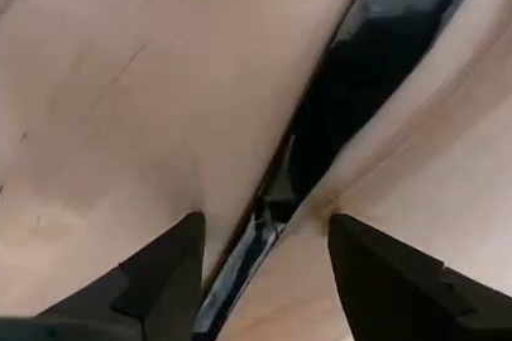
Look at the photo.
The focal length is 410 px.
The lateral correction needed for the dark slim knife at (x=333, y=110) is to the right.
